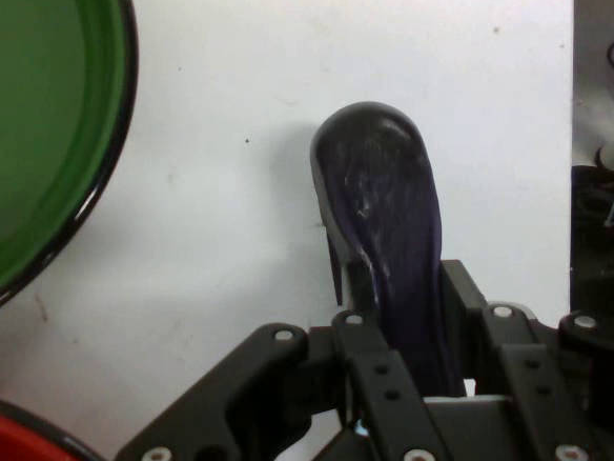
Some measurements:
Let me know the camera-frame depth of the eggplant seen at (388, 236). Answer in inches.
about 7.3 in
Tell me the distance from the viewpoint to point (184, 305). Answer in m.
about 0.233 m
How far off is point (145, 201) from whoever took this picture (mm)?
about 239 mm
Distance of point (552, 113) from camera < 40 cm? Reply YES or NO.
YES
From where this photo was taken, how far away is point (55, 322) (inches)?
about 9.0 in
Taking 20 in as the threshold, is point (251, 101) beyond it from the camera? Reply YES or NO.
NO
